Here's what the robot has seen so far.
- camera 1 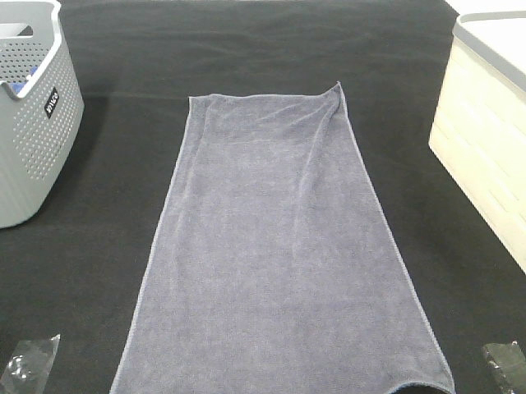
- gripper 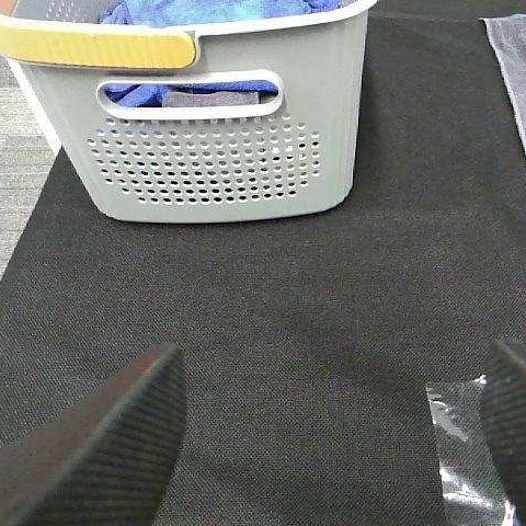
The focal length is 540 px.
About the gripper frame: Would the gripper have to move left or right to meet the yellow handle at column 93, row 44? left
